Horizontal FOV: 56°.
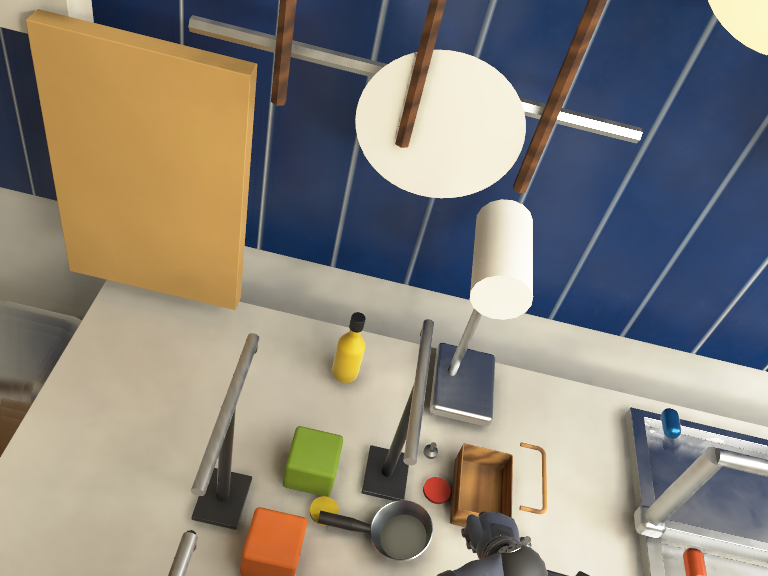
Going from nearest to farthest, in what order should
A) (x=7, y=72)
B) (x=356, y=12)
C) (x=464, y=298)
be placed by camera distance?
(x=356, y=12), (x=7, y=72), (x=464, y=298)

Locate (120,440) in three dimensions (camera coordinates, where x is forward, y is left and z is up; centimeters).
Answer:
(131.3, 48.1, -27.8)

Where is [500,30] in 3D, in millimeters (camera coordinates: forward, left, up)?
(1255, -203, 449)

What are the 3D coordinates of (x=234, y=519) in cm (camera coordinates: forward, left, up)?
(124.0, 25.8, -39.9)

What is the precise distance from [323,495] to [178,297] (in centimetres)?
55.6

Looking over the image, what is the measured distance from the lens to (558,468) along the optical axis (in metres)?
1.452

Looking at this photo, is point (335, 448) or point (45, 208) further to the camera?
point (45, 208)

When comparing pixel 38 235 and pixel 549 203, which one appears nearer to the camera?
pixel 549 203

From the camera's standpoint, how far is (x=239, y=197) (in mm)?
1277

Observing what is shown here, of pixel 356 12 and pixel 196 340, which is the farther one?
pixel 196 340

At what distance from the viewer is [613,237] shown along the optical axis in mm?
1537

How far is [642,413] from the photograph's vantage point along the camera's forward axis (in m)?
1.556

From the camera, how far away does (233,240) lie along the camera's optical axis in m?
1.354

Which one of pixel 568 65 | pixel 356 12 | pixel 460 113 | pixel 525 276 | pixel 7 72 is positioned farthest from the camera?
pixel 7 72

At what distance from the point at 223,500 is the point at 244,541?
7.9cm

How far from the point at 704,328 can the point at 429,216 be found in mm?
708

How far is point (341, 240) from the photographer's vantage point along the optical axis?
1.654 m

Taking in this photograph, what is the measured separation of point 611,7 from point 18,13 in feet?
3.140

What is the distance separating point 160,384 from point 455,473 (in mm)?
599

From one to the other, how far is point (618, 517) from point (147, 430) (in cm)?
91.6

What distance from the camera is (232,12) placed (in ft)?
4.273

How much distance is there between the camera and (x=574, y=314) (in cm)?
171.4

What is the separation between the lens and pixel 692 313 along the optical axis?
165.8cm
